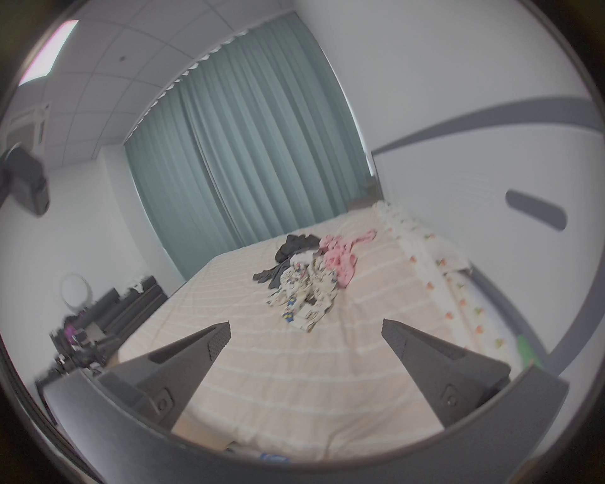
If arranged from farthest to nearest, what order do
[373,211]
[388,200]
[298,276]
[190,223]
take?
[190,223] → [388,200] → [373,211] → [298,276]

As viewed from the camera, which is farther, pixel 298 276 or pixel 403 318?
pixel 298 276

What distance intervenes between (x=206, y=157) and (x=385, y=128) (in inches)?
74.49

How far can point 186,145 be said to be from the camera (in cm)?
161.6

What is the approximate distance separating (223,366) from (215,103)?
2351 millimetres

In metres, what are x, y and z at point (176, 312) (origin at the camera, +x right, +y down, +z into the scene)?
(-0.842, 0.476, 0.874)

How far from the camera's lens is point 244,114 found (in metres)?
1.415

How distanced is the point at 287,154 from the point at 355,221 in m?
1.111

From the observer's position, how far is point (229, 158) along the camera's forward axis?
64.23 inches

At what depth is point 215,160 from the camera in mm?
1664

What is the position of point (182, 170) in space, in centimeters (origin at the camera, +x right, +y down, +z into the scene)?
(-159.4, -94.9, 175.5)

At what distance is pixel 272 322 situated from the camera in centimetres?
55.5

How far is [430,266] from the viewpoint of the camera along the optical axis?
1.328 feet

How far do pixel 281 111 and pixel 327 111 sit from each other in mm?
467

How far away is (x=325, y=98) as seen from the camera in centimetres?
128.5

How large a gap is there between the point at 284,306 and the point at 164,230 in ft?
9.134

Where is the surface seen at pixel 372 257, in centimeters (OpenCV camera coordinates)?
(24.3, 5.5, 53.1)

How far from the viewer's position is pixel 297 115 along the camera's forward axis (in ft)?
4.569

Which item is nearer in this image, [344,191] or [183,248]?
[344,191]

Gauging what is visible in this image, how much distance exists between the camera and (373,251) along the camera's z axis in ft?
1.814

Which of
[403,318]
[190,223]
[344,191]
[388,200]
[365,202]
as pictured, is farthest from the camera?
[190,223]

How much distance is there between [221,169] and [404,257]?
1.978m

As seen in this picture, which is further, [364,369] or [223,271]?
[223,271]
